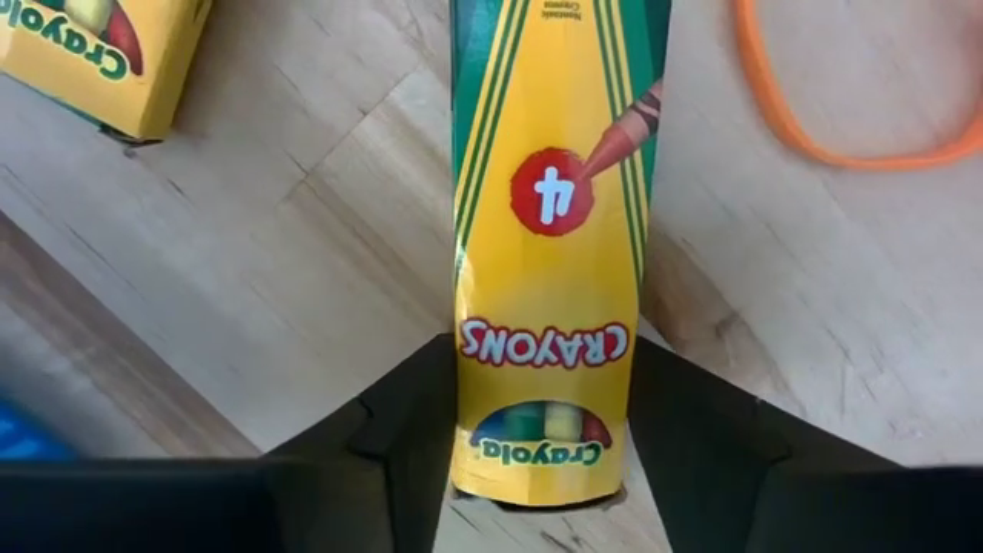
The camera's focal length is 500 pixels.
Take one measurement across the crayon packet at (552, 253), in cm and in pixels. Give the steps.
True size ≈ 3.2 cm
Edges: (456, 253), (642, 253)
Size in the image = 642 - 456 = 186 px
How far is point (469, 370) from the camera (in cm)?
9.0
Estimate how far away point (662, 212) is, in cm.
9.6
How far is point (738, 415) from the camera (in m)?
0.07
